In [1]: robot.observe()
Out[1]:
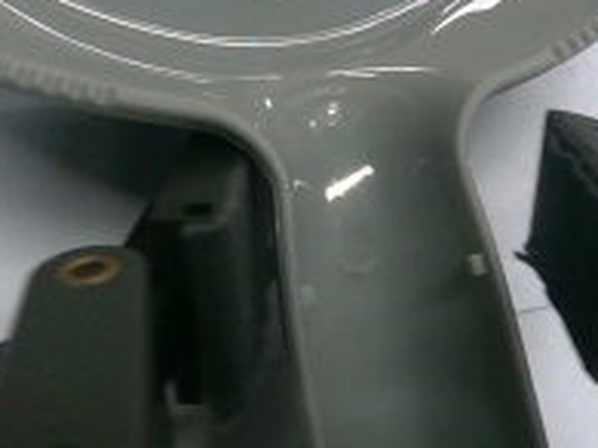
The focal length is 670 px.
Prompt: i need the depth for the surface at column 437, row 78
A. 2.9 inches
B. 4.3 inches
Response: B

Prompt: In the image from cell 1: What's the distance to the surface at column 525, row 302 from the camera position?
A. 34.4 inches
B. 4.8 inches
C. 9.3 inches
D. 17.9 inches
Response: B

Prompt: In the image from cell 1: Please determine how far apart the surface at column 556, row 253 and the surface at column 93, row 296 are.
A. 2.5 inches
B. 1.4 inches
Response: A

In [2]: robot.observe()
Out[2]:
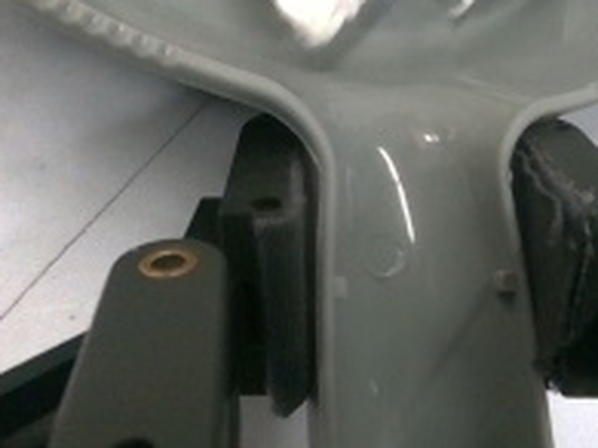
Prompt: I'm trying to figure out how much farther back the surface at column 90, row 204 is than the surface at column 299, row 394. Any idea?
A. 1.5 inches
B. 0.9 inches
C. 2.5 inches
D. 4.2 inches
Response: B

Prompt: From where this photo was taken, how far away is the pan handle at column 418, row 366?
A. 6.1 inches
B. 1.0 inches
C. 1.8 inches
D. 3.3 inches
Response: D

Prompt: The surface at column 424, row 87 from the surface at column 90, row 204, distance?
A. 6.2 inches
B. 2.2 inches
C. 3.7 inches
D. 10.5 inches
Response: B

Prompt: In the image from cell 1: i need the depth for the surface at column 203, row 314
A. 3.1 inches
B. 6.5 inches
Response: A

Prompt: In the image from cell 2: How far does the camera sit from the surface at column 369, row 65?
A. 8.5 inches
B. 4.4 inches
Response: B

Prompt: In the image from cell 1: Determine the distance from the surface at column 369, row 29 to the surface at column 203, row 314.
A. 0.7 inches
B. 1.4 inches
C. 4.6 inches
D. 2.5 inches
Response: D

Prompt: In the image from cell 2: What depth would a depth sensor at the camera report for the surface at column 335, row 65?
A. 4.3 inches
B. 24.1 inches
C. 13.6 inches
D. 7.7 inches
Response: A

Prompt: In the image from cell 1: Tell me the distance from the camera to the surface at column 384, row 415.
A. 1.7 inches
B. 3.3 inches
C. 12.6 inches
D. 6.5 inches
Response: B

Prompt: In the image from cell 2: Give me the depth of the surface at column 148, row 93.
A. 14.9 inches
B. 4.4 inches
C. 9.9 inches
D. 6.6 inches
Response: B

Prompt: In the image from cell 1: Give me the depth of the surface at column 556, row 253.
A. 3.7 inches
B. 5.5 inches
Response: A

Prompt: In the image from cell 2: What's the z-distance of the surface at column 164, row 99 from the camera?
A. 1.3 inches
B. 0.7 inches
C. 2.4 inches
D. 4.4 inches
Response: D

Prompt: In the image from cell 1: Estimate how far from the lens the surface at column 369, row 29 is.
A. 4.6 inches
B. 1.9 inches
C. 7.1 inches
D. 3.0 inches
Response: A

